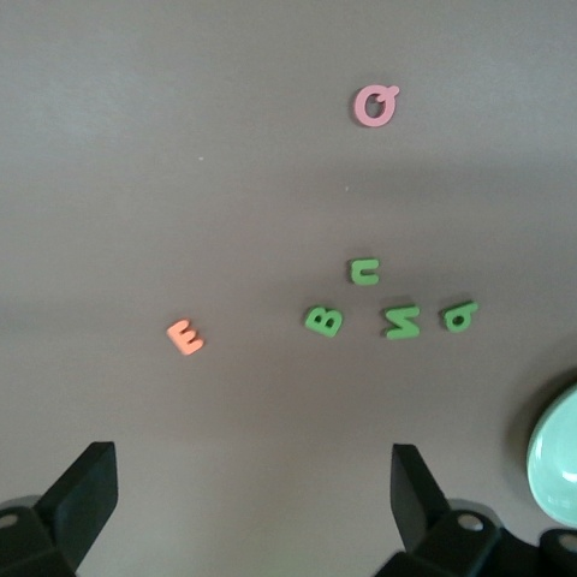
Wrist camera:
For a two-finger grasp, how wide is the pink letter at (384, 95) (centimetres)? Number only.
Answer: 3.4
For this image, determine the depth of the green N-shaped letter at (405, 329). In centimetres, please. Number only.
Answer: 44.3
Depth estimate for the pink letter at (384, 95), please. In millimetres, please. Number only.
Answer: 376
